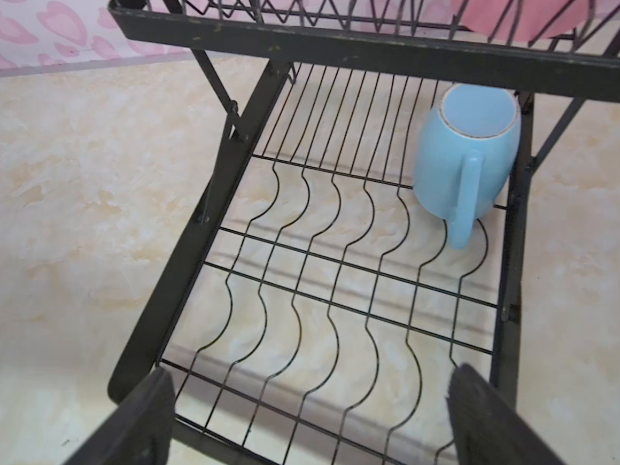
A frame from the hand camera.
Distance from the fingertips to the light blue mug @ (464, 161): 224mm.
